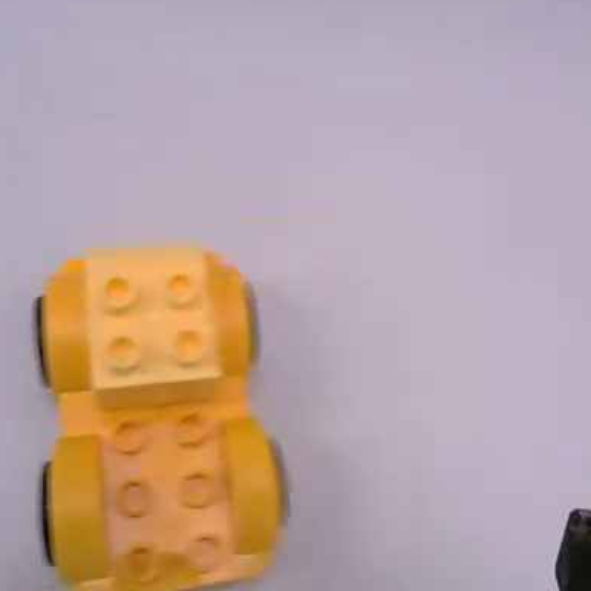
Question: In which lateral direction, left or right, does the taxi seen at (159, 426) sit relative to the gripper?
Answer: left

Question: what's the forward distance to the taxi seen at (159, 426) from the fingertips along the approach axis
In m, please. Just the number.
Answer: 0.055

